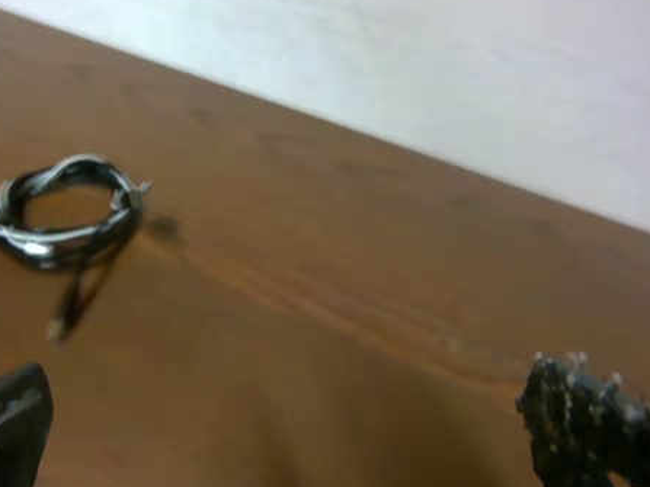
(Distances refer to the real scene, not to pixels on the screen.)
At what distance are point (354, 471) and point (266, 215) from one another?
0.792 ft

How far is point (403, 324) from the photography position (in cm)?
38.0

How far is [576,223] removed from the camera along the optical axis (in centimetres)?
55.9

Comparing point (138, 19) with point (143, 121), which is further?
point (138, 19)

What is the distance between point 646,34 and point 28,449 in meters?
0.604

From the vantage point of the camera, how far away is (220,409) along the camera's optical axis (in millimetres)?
290

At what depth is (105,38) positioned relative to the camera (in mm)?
684

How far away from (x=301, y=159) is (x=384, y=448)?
336 millimetres

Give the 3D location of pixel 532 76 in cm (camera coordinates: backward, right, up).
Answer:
(-54.0, 22.7, 18.4)

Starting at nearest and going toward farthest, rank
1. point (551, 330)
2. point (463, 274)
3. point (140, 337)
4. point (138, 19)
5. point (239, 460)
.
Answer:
point (239, 460), point (140, 337), point (551, 330), point (463, 274), point (138, 19)

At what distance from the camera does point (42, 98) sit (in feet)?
1.724

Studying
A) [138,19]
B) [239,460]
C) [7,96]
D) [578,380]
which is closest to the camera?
[578,380]

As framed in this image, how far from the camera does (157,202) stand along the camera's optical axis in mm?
426

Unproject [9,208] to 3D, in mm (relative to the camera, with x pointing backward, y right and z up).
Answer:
(-355, -254, 28)

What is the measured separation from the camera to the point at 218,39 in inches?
24.80

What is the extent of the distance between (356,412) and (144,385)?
0.138m

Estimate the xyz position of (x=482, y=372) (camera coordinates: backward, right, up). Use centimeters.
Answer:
(-36.1, 11.5, -9.5)

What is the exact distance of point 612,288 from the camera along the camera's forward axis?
1.569 feet

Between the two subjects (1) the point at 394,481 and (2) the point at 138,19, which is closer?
(1) the point at 394,481

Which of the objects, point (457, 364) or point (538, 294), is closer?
point (457, 364)

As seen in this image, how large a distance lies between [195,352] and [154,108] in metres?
0.363

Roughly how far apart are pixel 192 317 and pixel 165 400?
0.068m

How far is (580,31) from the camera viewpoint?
505mm
